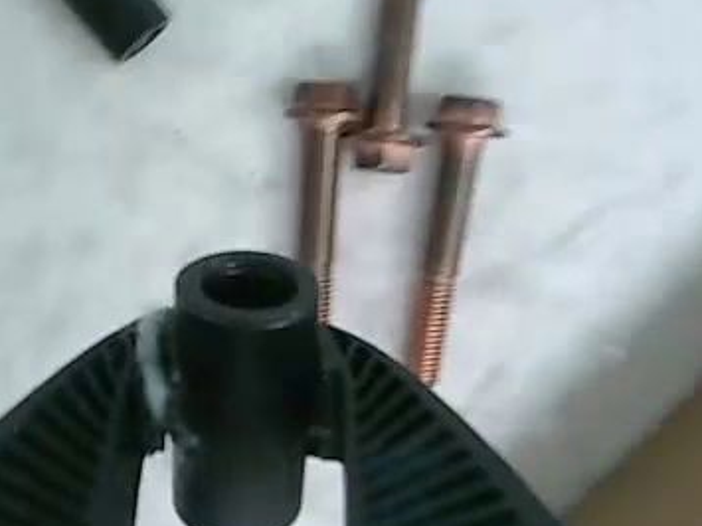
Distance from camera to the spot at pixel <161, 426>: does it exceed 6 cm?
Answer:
Yes.
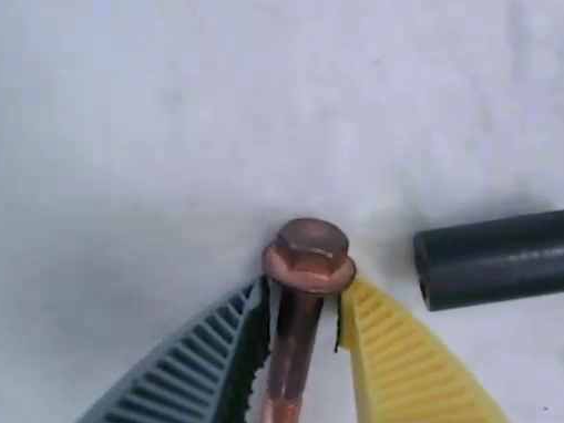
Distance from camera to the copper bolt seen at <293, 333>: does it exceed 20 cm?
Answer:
No.
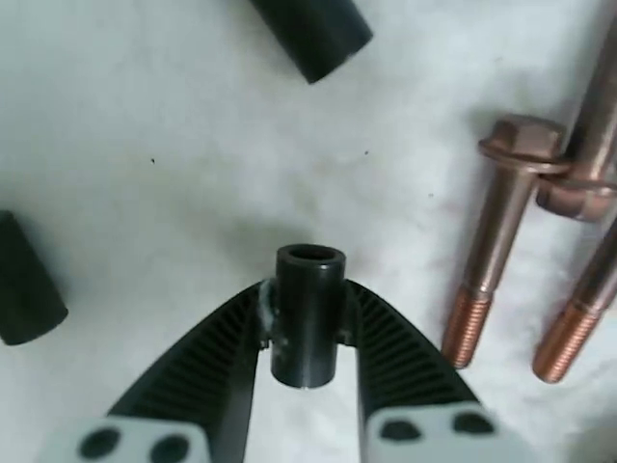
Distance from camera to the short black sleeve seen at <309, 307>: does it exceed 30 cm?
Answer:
No.
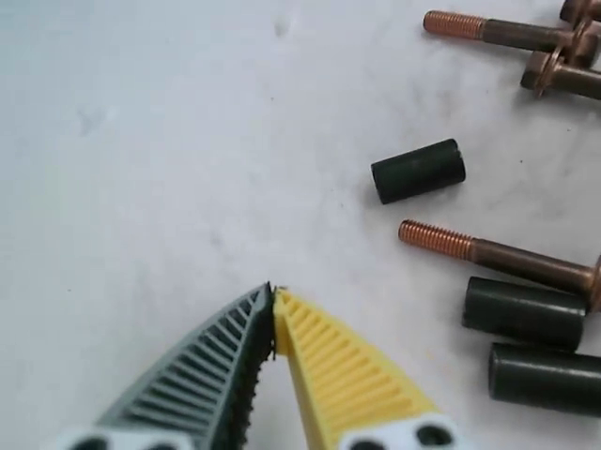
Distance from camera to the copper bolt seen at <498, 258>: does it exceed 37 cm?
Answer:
No.
